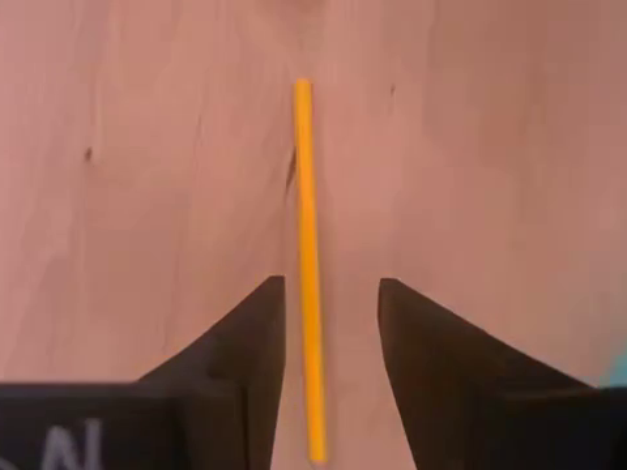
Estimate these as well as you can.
Query: Estimate the distance that separates the point at (x=448, y=257) and the yellow pencil located at (x=306, y=261).
Result: 6.3 cm
Query: Say the depth of the yellow pencil located at (x=306, y=261).
Result: 18.4 cm
Query: Range to the point at (x=320, y=179)?
Result: 18.7 cm
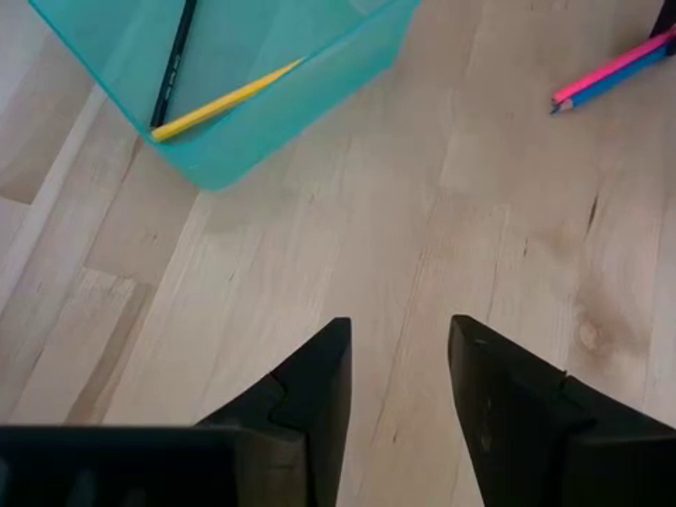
Query: Estimate the distance that separates the point at (x=424, y=403) and the yellow stick located at (x=227, y=97).
Result: 22.6 cm
Query: Say the depth of the yellow stick located at (x=227, y=97).
Result: 30.1 cm
Query: Range to the black stick located at (x=172, y=64)?
Result: 31.1 cm
